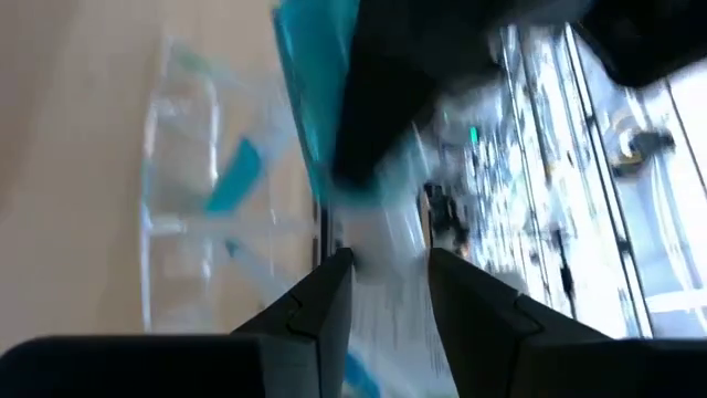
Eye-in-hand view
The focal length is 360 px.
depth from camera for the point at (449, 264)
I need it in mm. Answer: About 92mm.
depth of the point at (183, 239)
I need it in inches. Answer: 9in.
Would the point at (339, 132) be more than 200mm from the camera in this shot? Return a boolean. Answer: False
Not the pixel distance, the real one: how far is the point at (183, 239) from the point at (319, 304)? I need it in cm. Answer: Best guess: 18cm.
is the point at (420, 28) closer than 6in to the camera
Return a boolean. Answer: True
